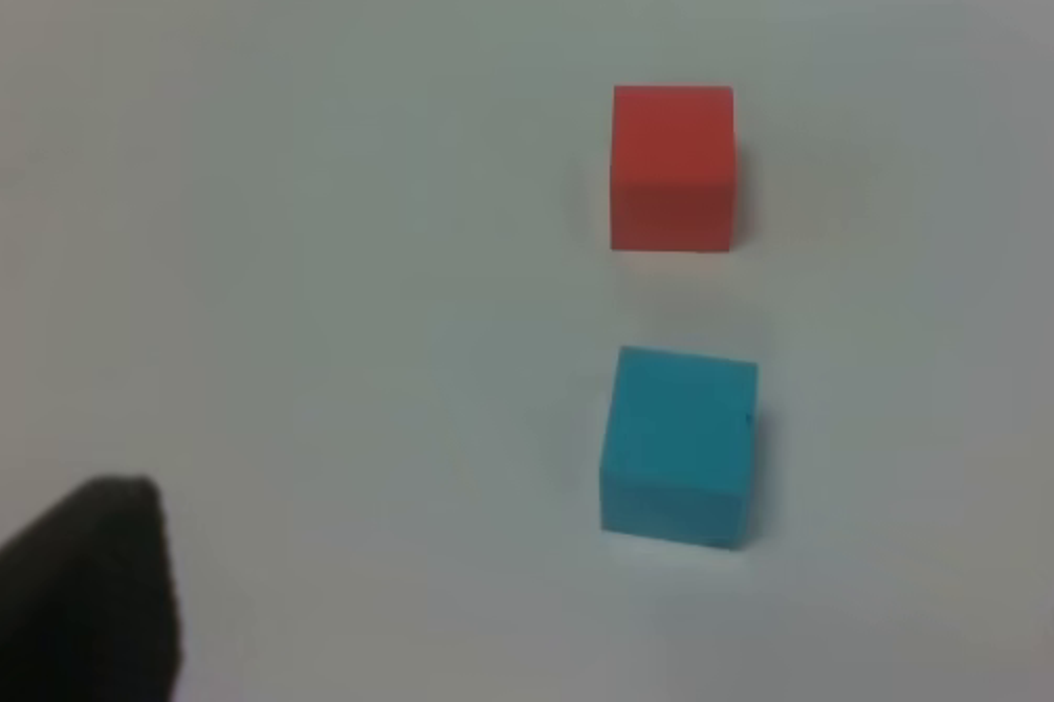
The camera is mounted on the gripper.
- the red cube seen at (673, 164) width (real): 4.0 cm.
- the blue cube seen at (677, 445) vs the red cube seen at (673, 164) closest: The blue cube.
